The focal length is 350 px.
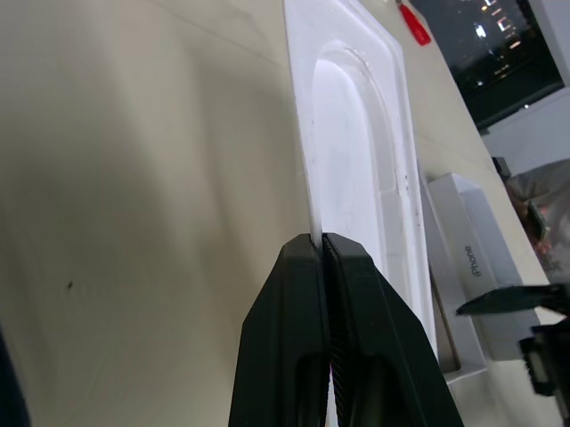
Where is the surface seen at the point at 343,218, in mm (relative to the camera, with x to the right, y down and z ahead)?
(24, 1, 148)

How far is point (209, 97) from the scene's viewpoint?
7.53 inches

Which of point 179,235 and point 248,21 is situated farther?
point 248,21

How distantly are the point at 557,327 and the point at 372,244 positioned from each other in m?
0.17

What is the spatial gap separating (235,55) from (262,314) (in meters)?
0.20

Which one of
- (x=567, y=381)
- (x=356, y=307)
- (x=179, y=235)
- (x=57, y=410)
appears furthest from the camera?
(x=567, y=381)

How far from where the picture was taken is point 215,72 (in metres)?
0.20

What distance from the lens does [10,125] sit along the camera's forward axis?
0.385ft

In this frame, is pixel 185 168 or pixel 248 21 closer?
pixel 185 168

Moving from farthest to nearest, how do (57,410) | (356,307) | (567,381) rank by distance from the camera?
(567,381), (57,410), (356,307)

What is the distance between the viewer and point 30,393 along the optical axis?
3.69 inches

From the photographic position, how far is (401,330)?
0.207 ft

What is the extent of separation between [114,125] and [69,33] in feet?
0.15

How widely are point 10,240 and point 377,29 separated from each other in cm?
18.1

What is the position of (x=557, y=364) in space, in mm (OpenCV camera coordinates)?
(179, 99, 227)

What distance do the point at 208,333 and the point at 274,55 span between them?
0.21 meters

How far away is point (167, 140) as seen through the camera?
0.526 ft

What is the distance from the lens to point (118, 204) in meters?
0.13

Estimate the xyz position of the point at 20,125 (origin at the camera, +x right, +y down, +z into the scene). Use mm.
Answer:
(-93, -31, 120)

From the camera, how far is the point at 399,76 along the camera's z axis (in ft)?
0.62

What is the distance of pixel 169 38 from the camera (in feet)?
0.62

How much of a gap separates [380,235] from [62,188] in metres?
0.13
